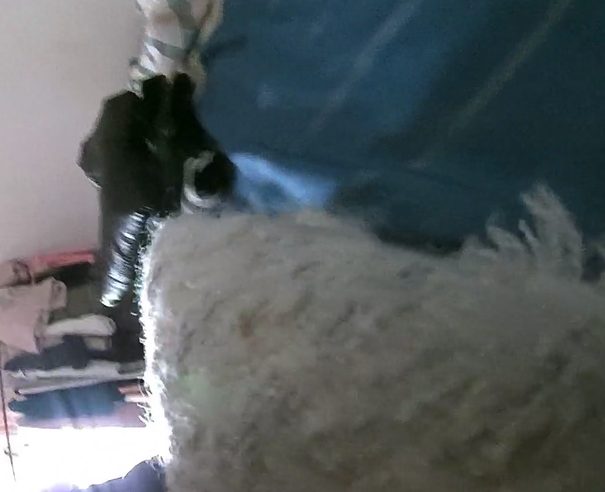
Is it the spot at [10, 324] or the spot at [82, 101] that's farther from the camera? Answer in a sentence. Measured from the camera, the farther of the spot at [10, 324] and the spot at [82, 101] is the spot at [10, 324].
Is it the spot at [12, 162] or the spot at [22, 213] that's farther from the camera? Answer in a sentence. Measured from the camera, the farther of the spot at [12, 162] and the spot at [22, 213] is the spot at [22, 213].
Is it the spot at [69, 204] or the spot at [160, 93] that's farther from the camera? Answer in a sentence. Measured from the camera, the farther of the spot at [69, 204] and the spot at [160, 93] is the spot at [69, 204].
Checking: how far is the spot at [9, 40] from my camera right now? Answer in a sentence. The z-distance from the camera to the spot at [9, 40] is 68.6 cm.
